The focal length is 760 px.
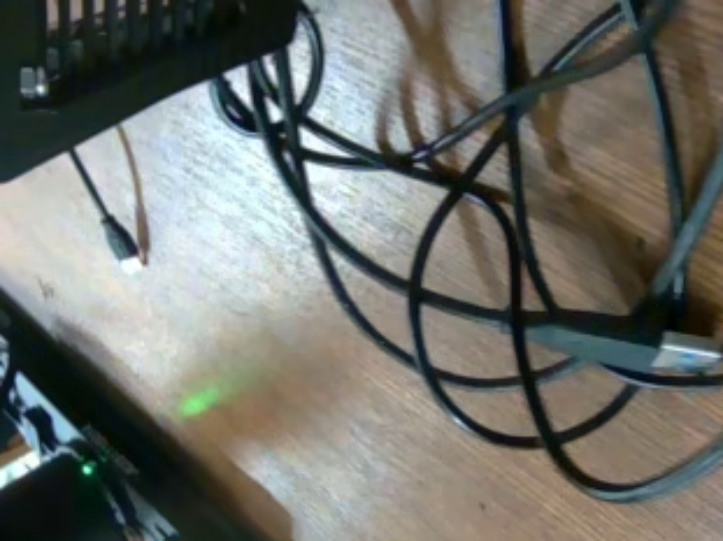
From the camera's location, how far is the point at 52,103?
0.491 feet

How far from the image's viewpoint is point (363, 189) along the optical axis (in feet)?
0.776

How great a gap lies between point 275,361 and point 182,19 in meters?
0.168

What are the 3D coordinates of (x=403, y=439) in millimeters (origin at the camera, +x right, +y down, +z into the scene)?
(15, 62, 270)

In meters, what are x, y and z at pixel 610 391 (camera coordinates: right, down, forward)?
(0.067, 0.033, 0.201)

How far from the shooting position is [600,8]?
0.167m

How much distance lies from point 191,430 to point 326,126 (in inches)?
8.18

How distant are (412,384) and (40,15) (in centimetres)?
16.1

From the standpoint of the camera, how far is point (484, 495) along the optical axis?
251 mm

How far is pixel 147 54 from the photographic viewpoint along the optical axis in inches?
6.35

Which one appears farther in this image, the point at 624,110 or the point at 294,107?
the point at 294,107

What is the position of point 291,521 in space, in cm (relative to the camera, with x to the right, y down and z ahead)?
(-3.3, 11.9, 34.9)

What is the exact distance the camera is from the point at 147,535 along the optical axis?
0.399m

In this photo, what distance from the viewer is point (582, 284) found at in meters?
0.196

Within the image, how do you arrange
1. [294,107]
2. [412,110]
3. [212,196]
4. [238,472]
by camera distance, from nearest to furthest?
[412,110], [294,107], [212,196], [238,472]

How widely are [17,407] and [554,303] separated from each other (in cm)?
37.8

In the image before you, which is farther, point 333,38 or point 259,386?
point 259,386

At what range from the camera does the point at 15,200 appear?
1.377 feet

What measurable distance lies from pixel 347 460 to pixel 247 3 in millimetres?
187

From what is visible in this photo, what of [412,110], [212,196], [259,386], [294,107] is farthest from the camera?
[259,386]

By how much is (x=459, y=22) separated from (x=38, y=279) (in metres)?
0.334

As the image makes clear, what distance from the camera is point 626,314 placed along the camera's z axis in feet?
0.617
